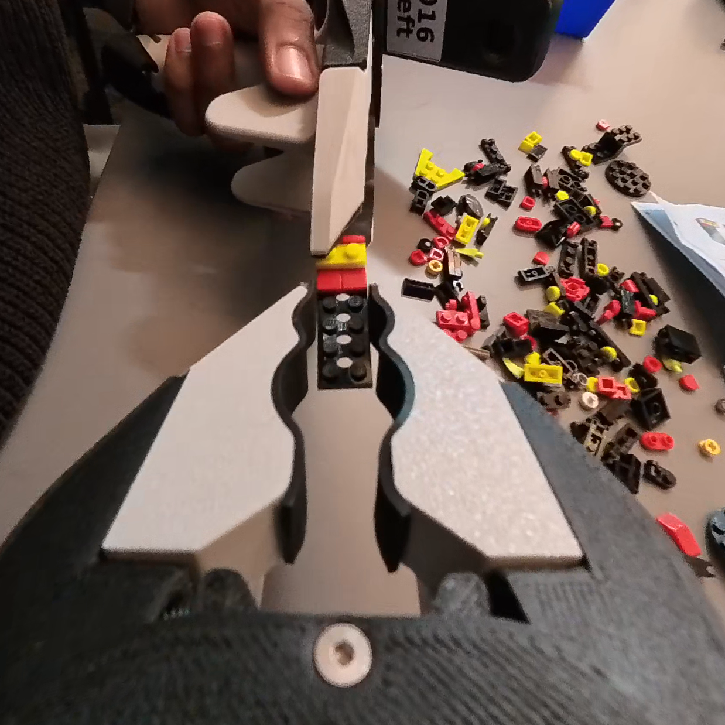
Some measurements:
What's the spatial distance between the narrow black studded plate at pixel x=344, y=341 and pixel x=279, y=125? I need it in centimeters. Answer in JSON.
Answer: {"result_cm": 8.1}
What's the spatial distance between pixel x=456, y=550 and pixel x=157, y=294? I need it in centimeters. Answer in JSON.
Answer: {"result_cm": 18.5}
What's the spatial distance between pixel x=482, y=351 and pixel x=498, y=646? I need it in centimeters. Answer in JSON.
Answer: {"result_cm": 18.8}
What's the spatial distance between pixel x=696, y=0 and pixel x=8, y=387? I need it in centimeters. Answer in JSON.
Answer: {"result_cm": 72.3}
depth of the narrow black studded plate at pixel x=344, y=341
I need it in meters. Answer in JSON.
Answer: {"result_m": 0.145}
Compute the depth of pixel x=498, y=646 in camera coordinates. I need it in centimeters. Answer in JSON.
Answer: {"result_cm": 5.4}
